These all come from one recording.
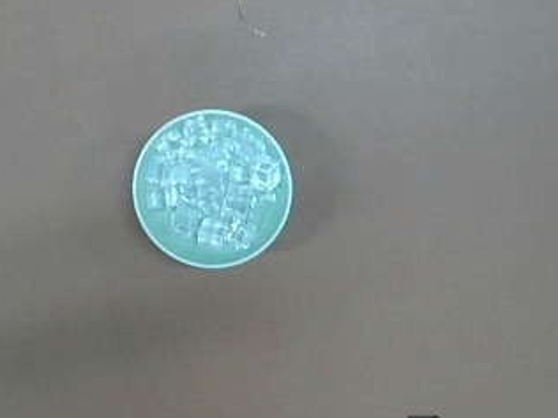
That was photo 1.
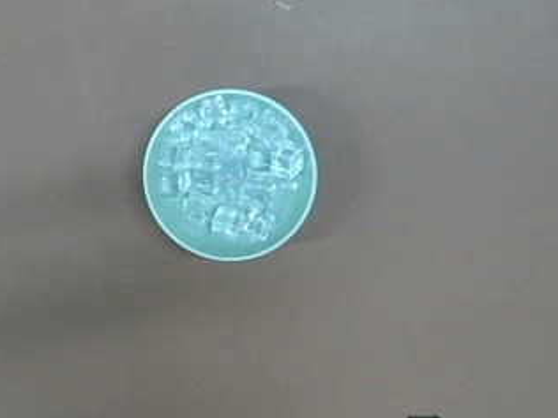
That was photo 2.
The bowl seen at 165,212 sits 54.8 cm from the camera.
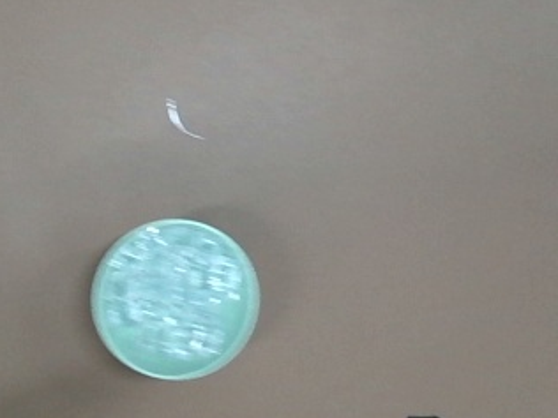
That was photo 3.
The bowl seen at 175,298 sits 59.1 cm from the camera.
